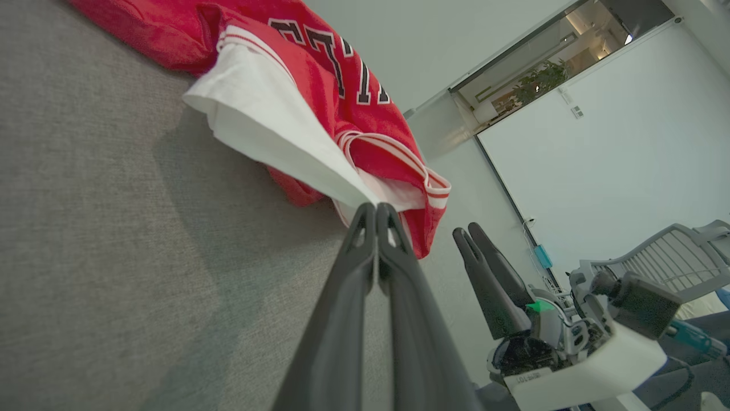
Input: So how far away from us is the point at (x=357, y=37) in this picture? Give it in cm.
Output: Roughly 80.4 centimeters.
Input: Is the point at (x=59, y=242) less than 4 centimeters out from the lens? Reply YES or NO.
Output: NO.
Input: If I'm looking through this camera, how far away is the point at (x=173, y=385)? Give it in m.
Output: 0.117 meters.
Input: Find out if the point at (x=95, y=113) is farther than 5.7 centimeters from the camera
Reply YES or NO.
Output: YES.
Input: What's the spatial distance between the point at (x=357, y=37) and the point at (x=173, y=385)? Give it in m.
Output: 0.879 meters or so.
